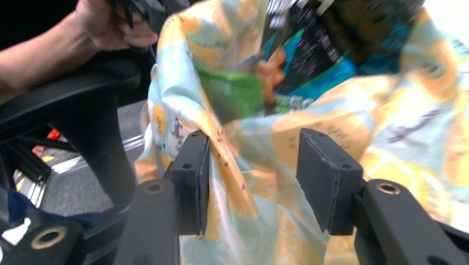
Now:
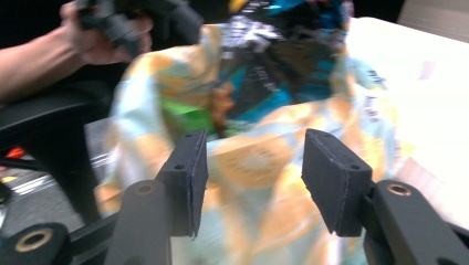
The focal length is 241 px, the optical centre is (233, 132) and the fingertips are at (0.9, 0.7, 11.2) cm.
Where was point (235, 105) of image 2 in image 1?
[286, 78]
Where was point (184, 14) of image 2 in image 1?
out of view
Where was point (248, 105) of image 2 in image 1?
[304, 78]
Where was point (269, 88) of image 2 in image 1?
[331, 58]
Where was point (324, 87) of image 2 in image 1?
[396, 58]
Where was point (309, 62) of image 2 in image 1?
[381, 25]
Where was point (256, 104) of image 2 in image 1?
[313, 76]
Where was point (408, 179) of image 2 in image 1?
out of view
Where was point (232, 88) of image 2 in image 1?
[283, 58]
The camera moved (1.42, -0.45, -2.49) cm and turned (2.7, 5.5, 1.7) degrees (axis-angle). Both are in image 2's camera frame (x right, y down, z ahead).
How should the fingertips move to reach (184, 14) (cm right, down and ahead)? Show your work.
Match in image 1: out of view, so can't triangulate
Estimated depth: about 22.4 cm
Right of the camera = (x - centre x) * depth / focal length = (184 - 233) * 22.4 / 241 = -4.6 cm
Down from the camera = (y - centre y) * depth / focal length = (14 - 132) * 22.4 / 241 = -11.0 cm
Offset = (right, down, depth) - fingertips = (-4.6, -11.0, 22.4) - (0.9, 0.7, 11.2) = (-5.5, -11.7, 11.2) cm
Would the fingertips close on that exact spot? no
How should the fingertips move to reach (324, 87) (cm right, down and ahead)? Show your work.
Match in image 1: (396, 58)
Lens distortion: small
Corrected for the turn = (396, 58) rotated by (-2.7, -5.5, -1.7) degrees = (361, 70)
Shift in x = 361 - 324 = 37 px
Pixels from centre = 361 - 233 = 128 px
Depth = (focal length * move right - pixels from centre * move ahead) / shift = (241 * 1.42 - 128 * (-2.49)) / 37 = (342.22 - (-318.72)) / 37 = 660.94 / 37 = 17.9 cm
Right of the camera = (x - centre x) * depth / focal length = (324 - 233) * 17.9 / 241 = 6.8 cm
Down from the camera = (y - centre y) * depth / focal length = (87 - 132) * 17.9 / 241 = -3.3 cm
Offset = (right, down, depth) - fingertips = (6.8, -3.3, 17.9) - (0.9, 0.7, 11.2) = (5.9, -4.0, 6.7) cm
Would the fingertips close on that exact spot? no
